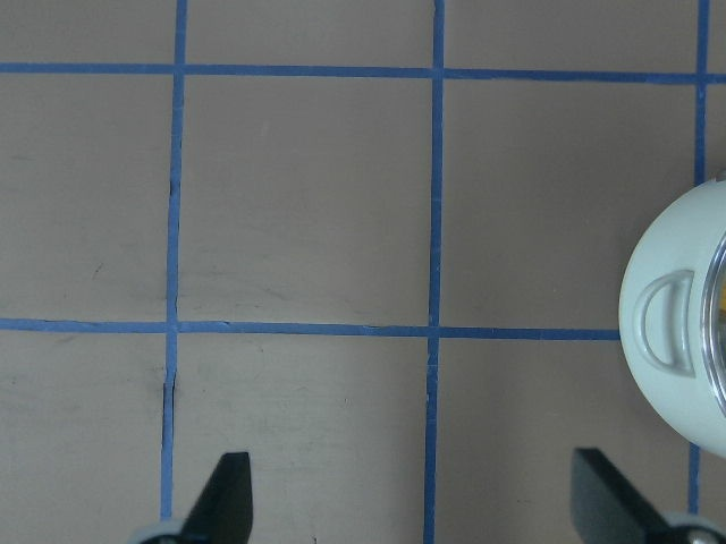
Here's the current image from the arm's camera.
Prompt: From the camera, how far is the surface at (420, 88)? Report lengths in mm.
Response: 483 millimetres

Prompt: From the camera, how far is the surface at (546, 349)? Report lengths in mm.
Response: 477 millimetres

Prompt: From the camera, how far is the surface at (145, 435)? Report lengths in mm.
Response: 478 millimetres

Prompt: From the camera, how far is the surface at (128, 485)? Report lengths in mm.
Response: 477 millimetres

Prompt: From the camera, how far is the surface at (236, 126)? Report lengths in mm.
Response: 484 millimetres

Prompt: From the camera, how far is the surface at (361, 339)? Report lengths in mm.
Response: 479 millimetres

